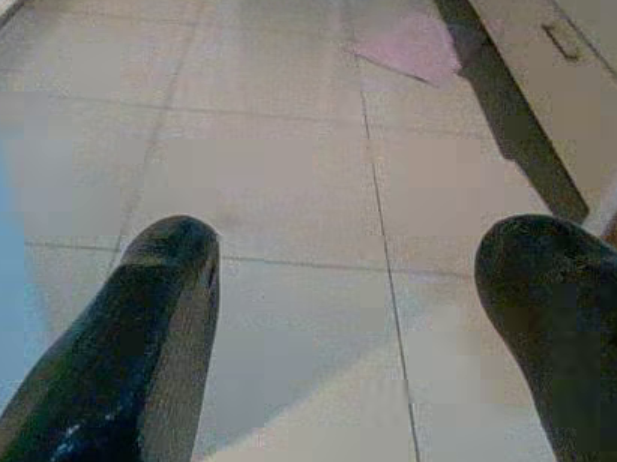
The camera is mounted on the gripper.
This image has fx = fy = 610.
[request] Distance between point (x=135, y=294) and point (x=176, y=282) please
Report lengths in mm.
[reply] about 6 mm
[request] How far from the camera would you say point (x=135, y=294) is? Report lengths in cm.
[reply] about 7.2 cm
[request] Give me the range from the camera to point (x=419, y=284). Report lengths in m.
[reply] about 1.157 m
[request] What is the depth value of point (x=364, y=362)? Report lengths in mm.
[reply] about 1014 mm
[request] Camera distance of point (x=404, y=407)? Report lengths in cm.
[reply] about 96.2 cm
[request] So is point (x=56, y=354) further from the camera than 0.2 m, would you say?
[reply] no
